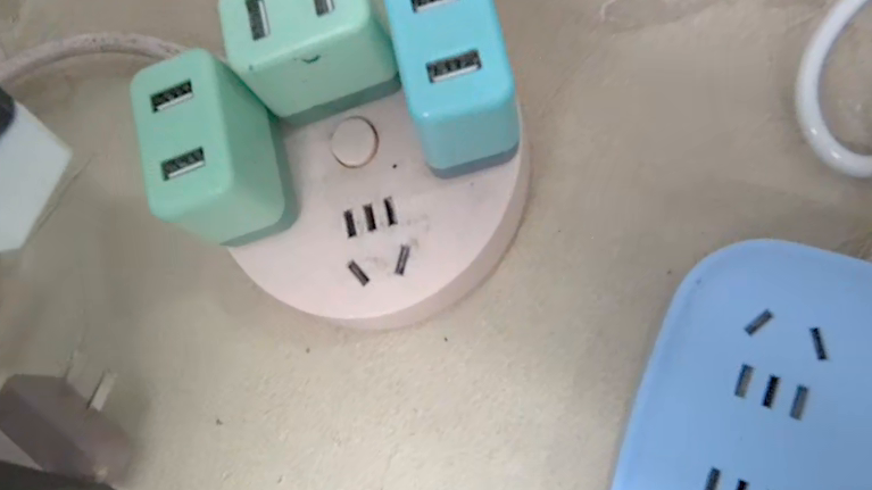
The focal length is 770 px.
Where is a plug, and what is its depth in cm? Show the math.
Pixel: (445, 26)
Edges: (401, 76), (505, 49)
Size in the image = √((505 − 401)² + (76 − 49)²) = 107 px
Physical size ≈ 2.5 cm
Depth = focal length × physical size ÷ size in the image = 770 × 2.5 ÷ 107 = 18.0 cm
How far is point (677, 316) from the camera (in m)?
0.20
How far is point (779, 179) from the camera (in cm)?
22.5
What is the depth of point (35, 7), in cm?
32.0
